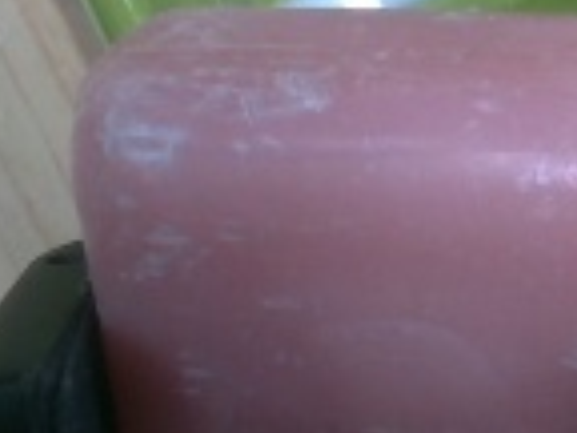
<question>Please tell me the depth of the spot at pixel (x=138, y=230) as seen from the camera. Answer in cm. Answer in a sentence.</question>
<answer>From the viewpoint of this photo, the spot at pixel (x=138, y=230) is 6.6 centimeters away.</answer>
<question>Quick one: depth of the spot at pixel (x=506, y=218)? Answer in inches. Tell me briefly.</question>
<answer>The spot at pixel (x=506, y=218) sits 2.4 inches from the camera.</answer>
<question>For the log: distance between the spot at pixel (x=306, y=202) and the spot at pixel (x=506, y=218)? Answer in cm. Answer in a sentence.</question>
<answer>The 3D distance between the spot at pixel (x=306, y=202) and the spot at pixel (x=506, y=218) comes to 1.4 centimeters.</answer>
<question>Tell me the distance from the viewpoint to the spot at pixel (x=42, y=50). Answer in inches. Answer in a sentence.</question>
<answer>The spot at pixel (x=42, y=50) appears at a camera distance of 6.3 inches.</answer>
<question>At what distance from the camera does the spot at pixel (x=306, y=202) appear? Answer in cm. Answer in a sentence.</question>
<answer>From the viewpoint of this photo, the spot at pixel (x=306, y=202) is 6.2 centimeters away.</answer>
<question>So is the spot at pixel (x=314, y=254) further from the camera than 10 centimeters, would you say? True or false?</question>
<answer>False</answer>
